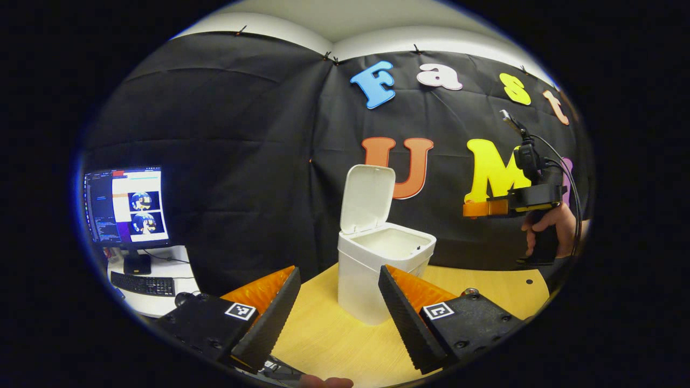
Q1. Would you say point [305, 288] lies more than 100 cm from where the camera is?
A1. No

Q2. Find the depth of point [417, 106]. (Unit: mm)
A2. ~618 mm

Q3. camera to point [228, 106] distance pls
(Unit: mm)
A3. ~489 mm

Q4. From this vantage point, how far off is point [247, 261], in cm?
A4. ~69 cm

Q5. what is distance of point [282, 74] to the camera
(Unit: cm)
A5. ~60 cm

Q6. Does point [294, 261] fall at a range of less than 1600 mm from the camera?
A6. Yes

